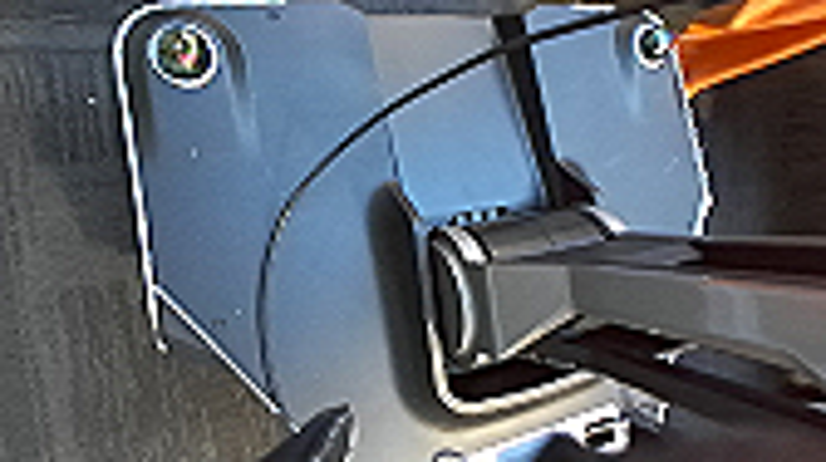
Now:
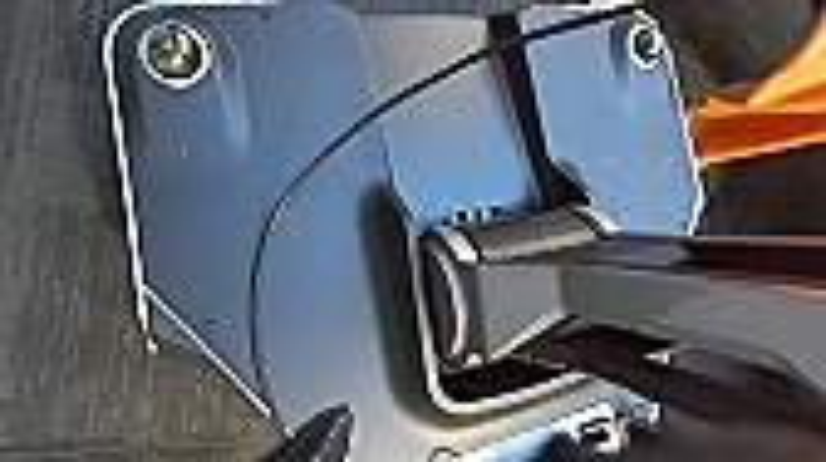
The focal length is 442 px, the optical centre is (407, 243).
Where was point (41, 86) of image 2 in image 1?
[26, 172]
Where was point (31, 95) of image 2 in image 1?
[19, 184]
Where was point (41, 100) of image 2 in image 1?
[30, 187]
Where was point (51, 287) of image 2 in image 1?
[89, 363]
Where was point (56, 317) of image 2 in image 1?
[101, 389]
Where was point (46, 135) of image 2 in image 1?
[44, 219]
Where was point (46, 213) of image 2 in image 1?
[65, 295]
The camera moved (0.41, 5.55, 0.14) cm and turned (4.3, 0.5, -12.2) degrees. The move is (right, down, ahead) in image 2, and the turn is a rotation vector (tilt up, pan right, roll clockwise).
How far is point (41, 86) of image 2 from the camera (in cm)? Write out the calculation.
Match in image 1: (26, 172)
Lens distortion: small
With the camera's turn undone = (26, 172) rotated by (-4.3, -0.5, 12.2) degrees = (45, 127)
Disparity in y = 127 - 86 = 41 px
Pixels from centre = 127 - 243 = -116 px
Depth = (focal length * move down - pixels from centre * move ahead) / disparity = (442 * 5.55 - (-116) * 0.14) / 41 = (2453.1 - (-16.24)) / 41 = 2469.34 / 41 = 60.2 cm
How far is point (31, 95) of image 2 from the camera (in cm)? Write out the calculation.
Match in image 1: (19, 184)
Lens distortion: small
With the camera's turn undone = (19, 184) rotated by (-4.3, -0.5, 12.2) degrees = (35, 137)
Disparity in y = 137 - 95 = 42 px
Pixels from centre = 137 - 243 = -106 px
Depth = (focal length * move down - pixels from centre * move ahead) / disparity = (442 * 5.55 - (-106) * 0.14) / 42 = (2453.1 - (-14.84)) / 42 = 2467.94 / 42 = 58.8 cm
